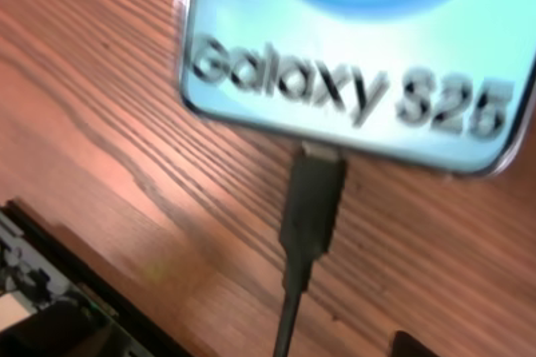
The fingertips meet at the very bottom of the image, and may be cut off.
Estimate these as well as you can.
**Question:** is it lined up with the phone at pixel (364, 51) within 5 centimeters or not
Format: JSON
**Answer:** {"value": false}

